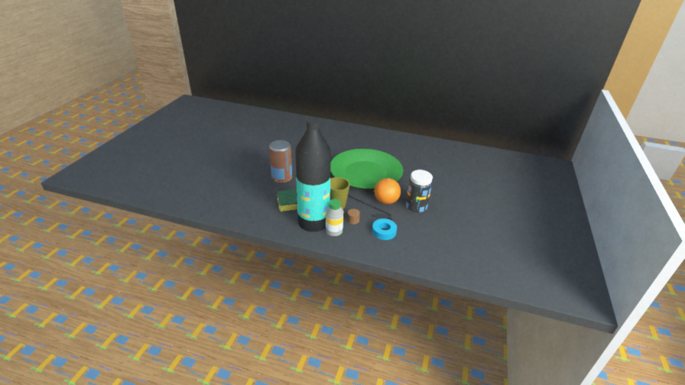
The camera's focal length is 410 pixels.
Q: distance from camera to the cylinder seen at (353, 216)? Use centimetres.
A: 113.3 cm.
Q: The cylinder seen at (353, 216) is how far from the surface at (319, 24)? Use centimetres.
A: 81.3 cm.
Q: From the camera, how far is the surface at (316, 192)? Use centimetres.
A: 103.8 cm.
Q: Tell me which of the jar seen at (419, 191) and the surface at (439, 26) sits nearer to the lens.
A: The jar seen at (419, 191).
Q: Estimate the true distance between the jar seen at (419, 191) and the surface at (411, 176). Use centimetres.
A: 4.6 cm.
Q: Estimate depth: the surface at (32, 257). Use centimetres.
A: 217.0 cm.
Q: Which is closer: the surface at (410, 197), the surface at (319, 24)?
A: The surface at (410, 197).
